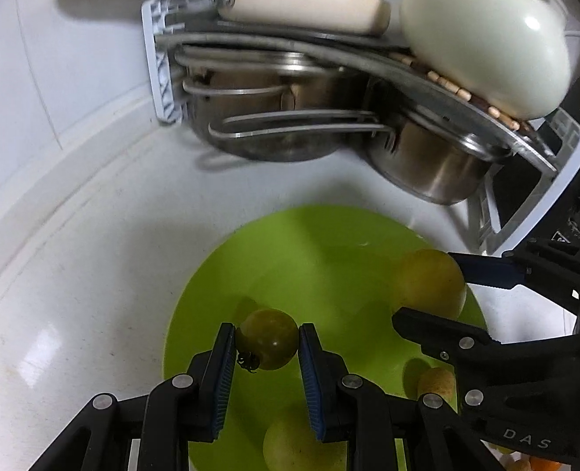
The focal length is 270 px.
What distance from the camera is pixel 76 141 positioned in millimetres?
200

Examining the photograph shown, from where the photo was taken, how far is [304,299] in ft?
0.570

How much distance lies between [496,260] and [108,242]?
0.907ft

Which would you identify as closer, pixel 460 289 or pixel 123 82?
pixel 460 289

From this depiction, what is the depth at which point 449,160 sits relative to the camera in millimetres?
218

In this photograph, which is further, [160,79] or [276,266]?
[160,79]

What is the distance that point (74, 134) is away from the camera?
19.9 cm

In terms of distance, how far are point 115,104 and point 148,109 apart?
4.3 cm

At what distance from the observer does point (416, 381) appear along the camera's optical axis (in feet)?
0.475

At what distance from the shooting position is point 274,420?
9.9 centimetres

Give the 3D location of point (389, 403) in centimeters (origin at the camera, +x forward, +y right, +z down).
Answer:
(6.6, 3.1, 4.9)

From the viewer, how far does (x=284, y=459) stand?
83 mm

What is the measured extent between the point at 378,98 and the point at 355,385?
0.257 meters

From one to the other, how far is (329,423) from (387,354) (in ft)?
0.372

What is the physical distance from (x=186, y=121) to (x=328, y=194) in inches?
8.04

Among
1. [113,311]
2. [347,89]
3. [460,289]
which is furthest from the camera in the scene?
[347,89]

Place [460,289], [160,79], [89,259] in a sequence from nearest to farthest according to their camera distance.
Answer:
1. [460,289]
2. [89,259]
3. [160,79]

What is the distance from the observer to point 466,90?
5.74 inches

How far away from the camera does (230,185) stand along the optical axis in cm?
24.1

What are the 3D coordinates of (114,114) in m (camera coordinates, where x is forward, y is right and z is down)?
(0.231, -0.187, -0.139)

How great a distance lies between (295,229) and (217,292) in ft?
0.233

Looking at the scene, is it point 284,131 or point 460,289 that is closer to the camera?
point 460,289

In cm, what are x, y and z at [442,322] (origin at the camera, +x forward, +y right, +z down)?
(10.5, 7.0, 3.7)
